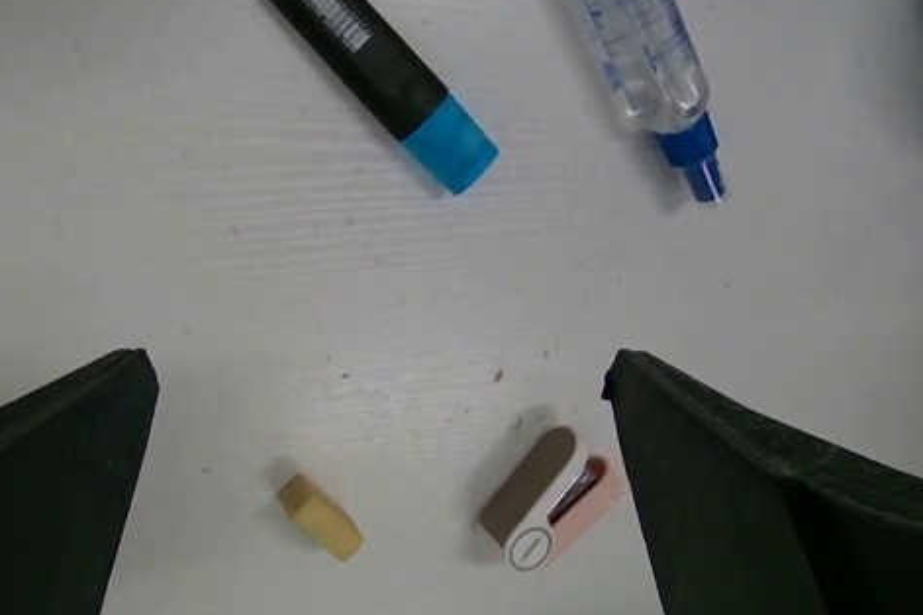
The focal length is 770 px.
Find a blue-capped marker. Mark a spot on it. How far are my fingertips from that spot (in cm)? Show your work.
Where the fingertips would meet: at (381, 366), depth ≈ 14.9 cm
Blue-capped marker: at (338, 22), depth ≈ 26.5 cm
Ahead = object depth - fingertip depth = 26.5 - 14.9 = 11.6 cm
Right of the fingertips ≈ -2.0 cm
Down from the fingertips ≈ -10.7 cm
Total distance = sqrt(ahead^2 + right^2 + down^2) = sqrt(11.6^2 + (-2.0)^2 + (-10.7)^2) = 15.9 cm
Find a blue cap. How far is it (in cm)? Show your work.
Position in the image: (451, 145)
Edges: (427, 120), (481, 174)
Apparent size = sqrt((481 - 427)^2 + (174 - 120)^2) = 76 px
Real size ≈ 3.0 cm
Distance = focal length * real size / apparent size = 770 * 3.0 / 76 = 30.4 cm
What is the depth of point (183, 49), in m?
0.261
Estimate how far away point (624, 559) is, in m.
0.392
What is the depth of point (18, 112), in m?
0.247
